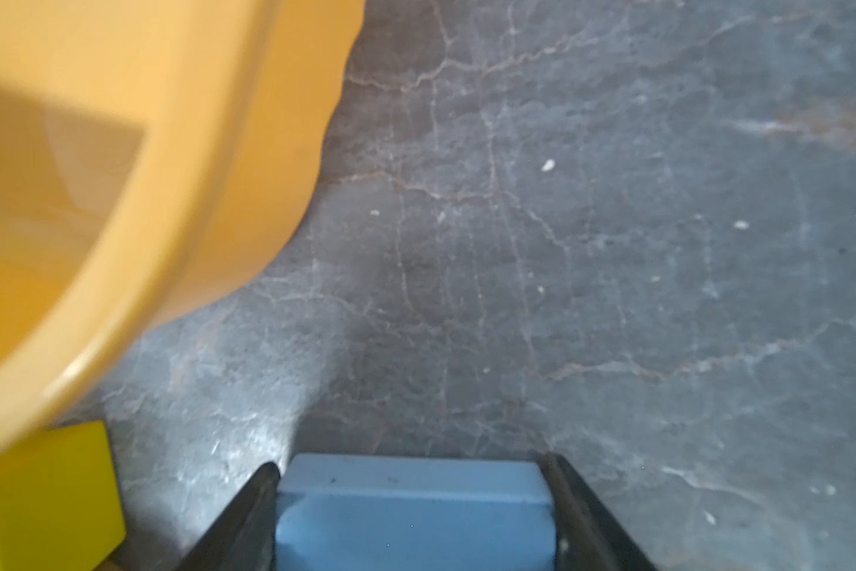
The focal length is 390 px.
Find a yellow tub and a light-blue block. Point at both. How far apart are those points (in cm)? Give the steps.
Yellow tub: pixel (96, 113), depth ≈ 9.9 cm
Light-blue block: pixel (404, 532), depth ≈ 7.9 cm
Difference across the image ≈ 11.6 cm
Depth difference = 9.9 − 7.9 = 2.0 cm
Total distance = √(difference across the image² + depth difference²) = √(11.6² + 2.0²) = 11.8 cm
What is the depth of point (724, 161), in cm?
9.3
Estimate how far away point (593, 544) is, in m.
0.068
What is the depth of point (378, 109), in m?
0.098
